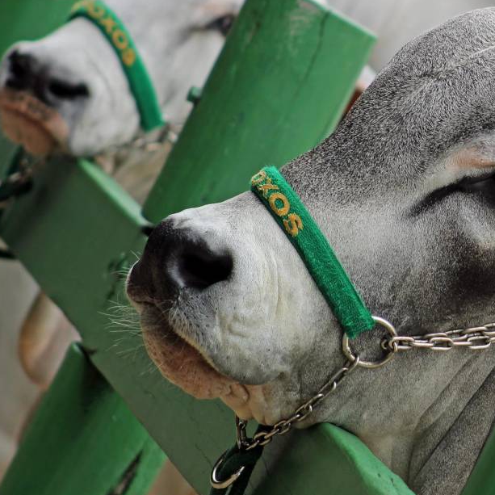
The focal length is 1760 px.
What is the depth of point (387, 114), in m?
1.718
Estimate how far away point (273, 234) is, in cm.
165.3
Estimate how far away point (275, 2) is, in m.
1.934
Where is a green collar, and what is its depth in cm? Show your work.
Location: (313, 250)
Edge pixels: (262, 170), (363, 331)
Apparent span = √((363 - 262)² + (331 - 170)²) = 190 px
Actual span ≈ 18.0 cm
Depth = focal length × actual span / apparent span = 1760 × 18.0 / 190 = 166.7 cm
